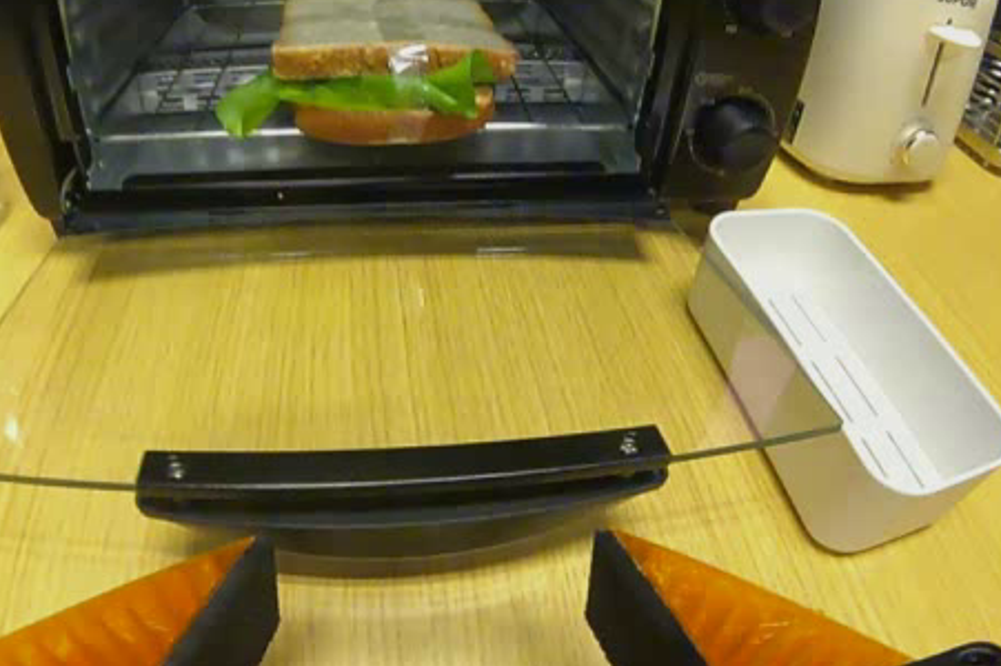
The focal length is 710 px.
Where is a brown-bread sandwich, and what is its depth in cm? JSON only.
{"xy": [393, 61], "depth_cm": 27.2}
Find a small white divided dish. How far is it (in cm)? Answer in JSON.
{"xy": [817, 331], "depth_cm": 26.7}
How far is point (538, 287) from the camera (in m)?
0.292
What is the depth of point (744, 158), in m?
0.286
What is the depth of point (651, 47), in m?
0.280
